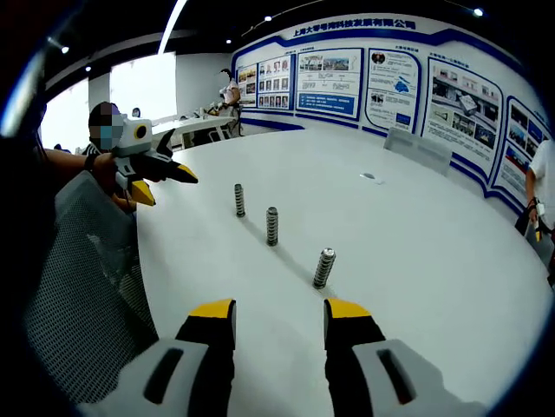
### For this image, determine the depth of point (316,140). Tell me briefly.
From the lens, point (316,140) is about 87.4 centimeters away.

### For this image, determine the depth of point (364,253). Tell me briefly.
From the lens, point (364,253) is about 25.1 centimeters away.

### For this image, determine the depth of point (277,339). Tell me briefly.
From the lens, point (277,339) is about 15.1 centimeters away.

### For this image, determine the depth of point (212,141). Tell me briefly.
From the lens, point (212,141) is about 219.3 centimeters away.

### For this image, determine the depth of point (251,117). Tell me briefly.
From the lens, point (251,117) is about 368.6 centimeters away.

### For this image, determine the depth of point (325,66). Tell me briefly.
From the lens, point (325,66) is about 191.1 centimeters away.

